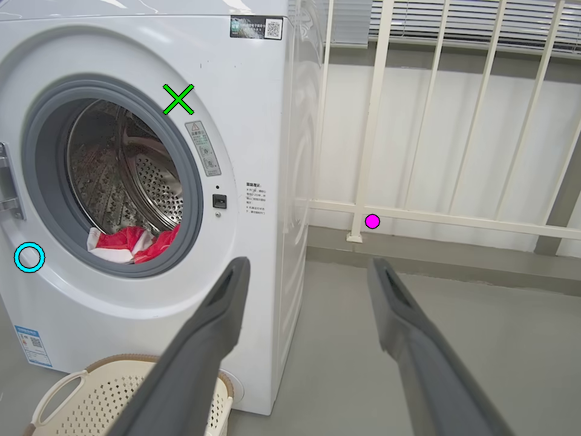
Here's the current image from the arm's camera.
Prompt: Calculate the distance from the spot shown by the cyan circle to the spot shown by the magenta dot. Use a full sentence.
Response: The distance from the spot shown by the cyan circle to the spot shown by the magenta dot is 1335 mm.

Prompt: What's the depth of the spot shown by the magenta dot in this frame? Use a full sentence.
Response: From where the picture was taken, the spot shown by the magenta dot is about 1532 mm away.

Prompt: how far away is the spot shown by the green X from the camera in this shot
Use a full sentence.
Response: Along the camera's viewing axis, the spot shown by the green X is 444 mm out.

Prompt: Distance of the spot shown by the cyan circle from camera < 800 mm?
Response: Yes.

